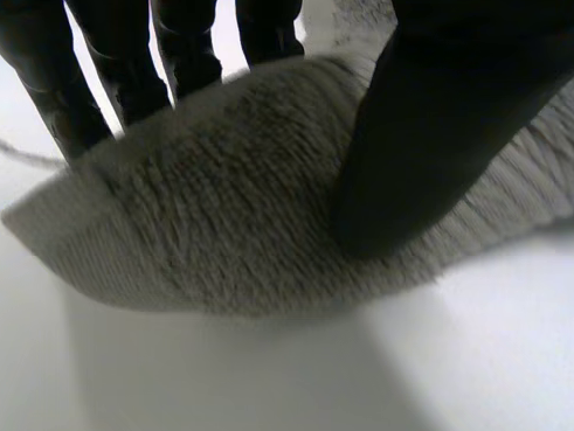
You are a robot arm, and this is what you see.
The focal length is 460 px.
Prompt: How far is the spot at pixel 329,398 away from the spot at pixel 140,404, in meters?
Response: 0.060

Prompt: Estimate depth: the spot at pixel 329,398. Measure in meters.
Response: 0.136

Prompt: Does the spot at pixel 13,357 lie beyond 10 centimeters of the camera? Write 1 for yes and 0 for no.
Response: 1

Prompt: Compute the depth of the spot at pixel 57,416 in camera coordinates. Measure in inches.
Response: 5.6

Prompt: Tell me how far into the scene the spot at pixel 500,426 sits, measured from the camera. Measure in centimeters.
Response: 12.8

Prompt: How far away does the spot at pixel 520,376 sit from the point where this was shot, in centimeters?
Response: 13.6

